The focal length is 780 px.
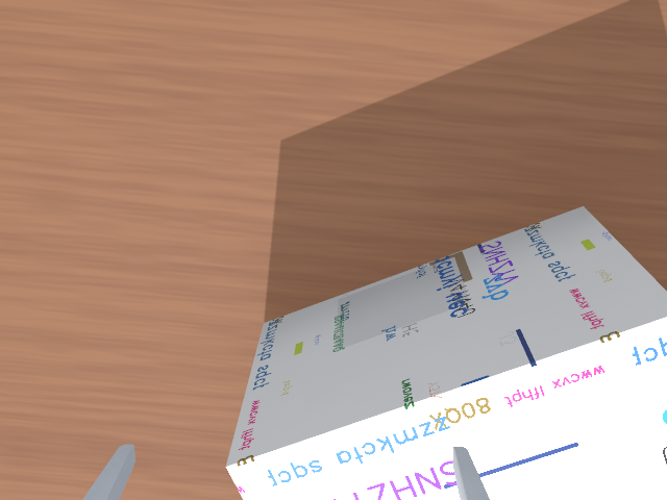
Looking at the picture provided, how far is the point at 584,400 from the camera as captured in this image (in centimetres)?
21.2

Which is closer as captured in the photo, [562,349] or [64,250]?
[562,349]

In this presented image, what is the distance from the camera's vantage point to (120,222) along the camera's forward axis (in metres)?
0.30

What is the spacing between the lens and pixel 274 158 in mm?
293

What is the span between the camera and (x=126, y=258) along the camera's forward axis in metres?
0.31

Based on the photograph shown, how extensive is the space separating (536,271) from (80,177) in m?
0.17

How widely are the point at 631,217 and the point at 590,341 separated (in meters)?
0.11

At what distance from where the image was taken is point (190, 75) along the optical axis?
0.28 meters

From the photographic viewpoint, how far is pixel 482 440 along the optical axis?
0.22 m

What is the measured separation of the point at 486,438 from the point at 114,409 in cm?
17.8

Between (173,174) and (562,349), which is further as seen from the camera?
(173,174)

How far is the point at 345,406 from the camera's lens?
0.23 meters

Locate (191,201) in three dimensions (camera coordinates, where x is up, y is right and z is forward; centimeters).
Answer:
(1.9, -5.5, 29.9)

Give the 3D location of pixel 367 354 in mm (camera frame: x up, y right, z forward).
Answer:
(-34, 11, 253)

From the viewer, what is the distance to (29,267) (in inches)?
12.21

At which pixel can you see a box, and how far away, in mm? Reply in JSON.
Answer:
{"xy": [489, 378], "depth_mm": 211}

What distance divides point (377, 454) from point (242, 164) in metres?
0.13

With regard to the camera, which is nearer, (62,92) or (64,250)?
(62,92)
